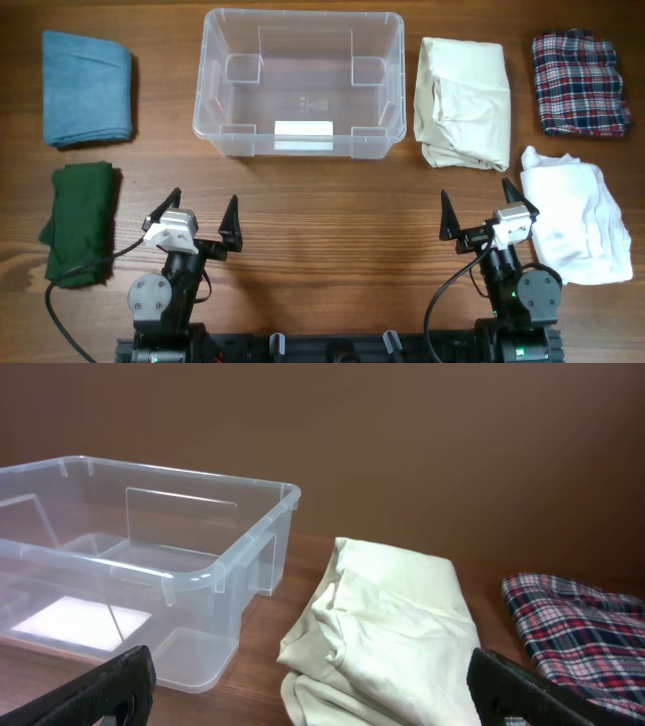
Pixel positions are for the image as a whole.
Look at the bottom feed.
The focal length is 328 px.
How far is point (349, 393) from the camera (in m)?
0.519
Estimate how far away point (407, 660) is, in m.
0.262
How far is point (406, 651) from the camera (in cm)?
27.0
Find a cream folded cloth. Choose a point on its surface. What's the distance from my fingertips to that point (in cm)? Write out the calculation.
Where the fingertips would meet: pixel (318, 663), depth: about 9.5 cm
Cream folded cloth: pixel (388, 630), depth: about 29.5 cm
Ahead = object depth - fingertip depth = 29.5 - 9.5 = 20.0 cm
Right of the fingertips: about 6.2 cm
Down from the fingertips: about 4.3 cm
Distance = sqrt(ahead^2 + right^2 + down^2) = sqrt(20.0^2 + 6.2^2 + 4.3^2) = 21.4 cm
